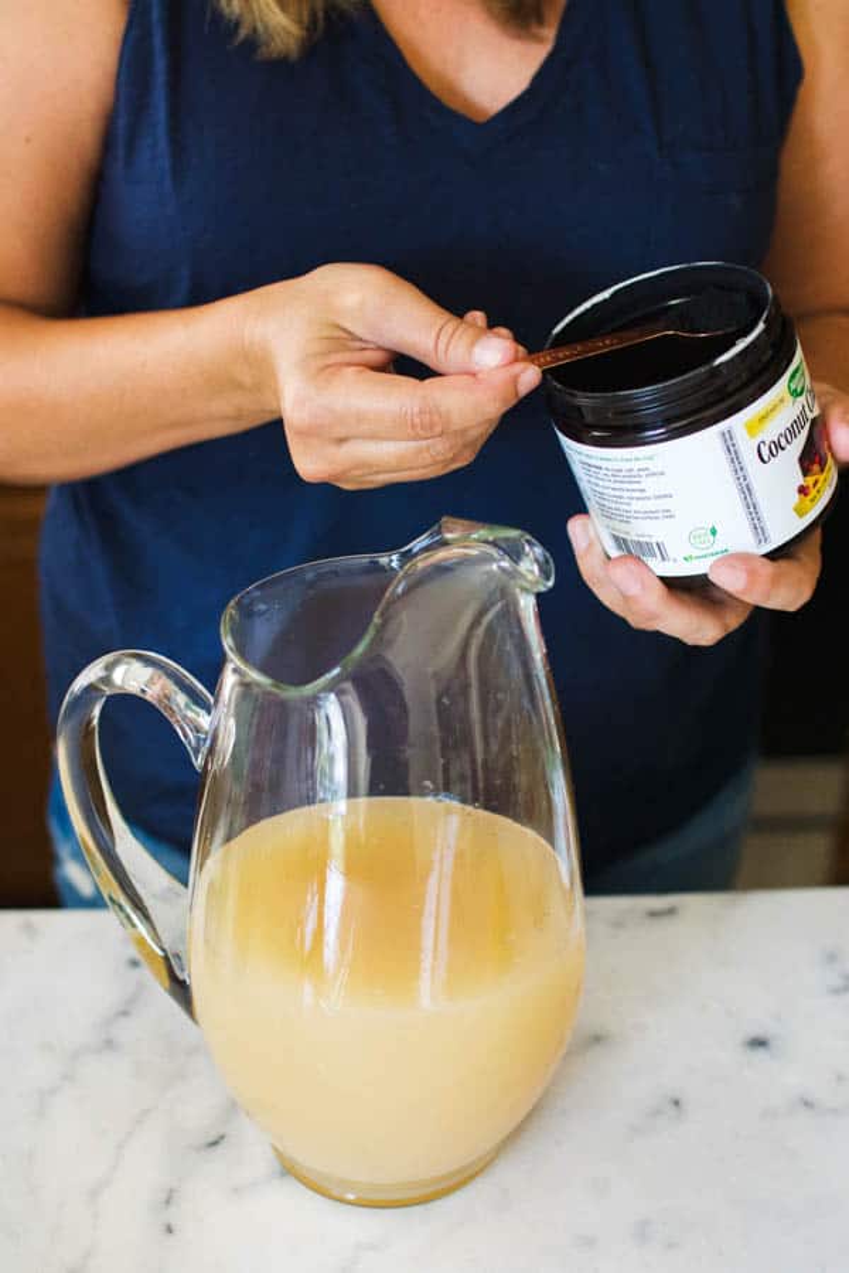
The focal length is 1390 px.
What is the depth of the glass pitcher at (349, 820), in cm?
49.7
